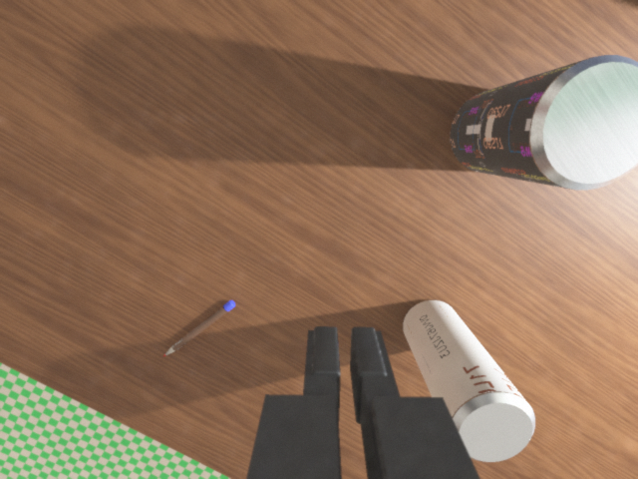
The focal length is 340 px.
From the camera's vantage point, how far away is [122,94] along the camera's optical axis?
0.28m

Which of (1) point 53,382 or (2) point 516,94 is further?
(1) point 53,382

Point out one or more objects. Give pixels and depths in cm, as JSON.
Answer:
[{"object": "pen", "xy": [201, 326], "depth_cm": 33.2}, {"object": "can", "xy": [469, 383], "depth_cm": 21.7}]

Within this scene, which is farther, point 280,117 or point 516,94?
point 280,117

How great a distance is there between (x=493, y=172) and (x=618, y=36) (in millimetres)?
159

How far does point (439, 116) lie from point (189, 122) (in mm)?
210

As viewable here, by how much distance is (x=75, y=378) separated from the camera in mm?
357

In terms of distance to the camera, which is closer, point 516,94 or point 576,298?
point 516,94

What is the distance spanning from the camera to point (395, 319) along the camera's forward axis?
0.34 meters

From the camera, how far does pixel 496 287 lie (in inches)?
12.89

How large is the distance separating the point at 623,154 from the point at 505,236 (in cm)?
14.5

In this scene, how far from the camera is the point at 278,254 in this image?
12.57 inches

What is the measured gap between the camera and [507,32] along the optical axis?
0.27 m

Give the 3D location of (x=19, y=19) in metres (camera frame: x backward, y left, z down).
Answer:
(-0.267, 0.235, -0.172)

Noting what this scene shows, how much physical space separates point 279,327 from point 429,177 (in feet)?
0.66

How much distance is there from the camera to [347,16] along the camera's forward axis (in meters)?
0.27

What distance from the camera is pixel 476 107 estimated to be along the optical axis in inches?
9.73

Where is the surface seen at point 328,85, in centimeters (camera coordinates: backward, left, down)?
(-27.9, -0.8, -12.6)
